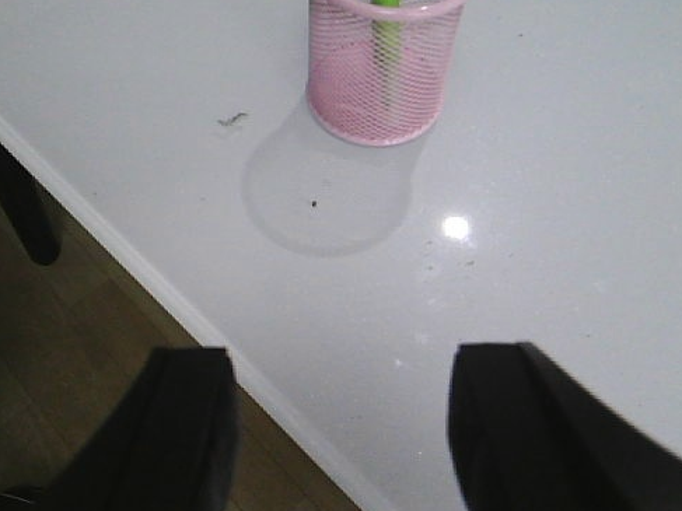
estimated 3D distance, the point at (228, 487) to the point at (136, 136) - 318 mm
direct distance the point at (663, 434)–the point at (395, 175) - 179 mm
viewer distance to the point at (308, 499) - 1020 mm
